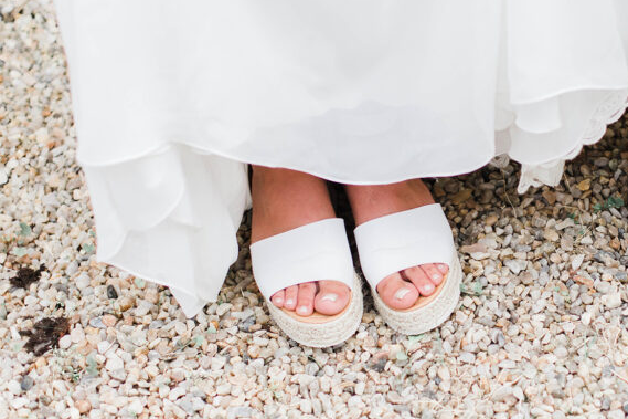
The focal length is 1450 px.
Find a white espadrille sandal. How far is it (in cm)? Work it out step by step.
Location: (410, 252)
Edge pixels: (396, 212), (429, 331)
Apparent size = √((429 - 396)² + (331 - 212)²) = 123 px
Actual size ≈ 12.6 cm
Distance = focal length · actual size / apparent size = 1450 · 12.6 / 123 = 148.5 cm
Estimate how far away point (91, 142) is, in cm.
124.8
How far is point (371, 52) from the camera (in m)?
1.328
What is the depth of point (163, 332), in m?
1.520
